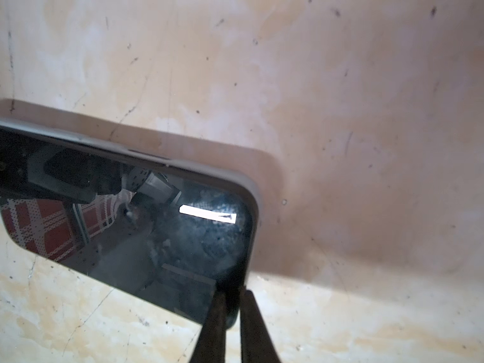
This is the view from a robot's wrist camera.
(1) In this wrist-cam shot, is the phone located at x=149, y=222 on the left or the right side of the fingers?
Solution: left
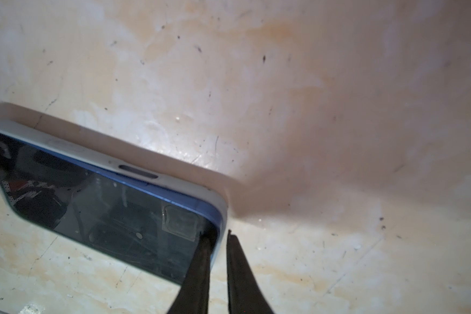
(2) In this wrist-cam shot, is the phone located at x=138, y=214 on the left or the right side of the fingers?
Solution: left
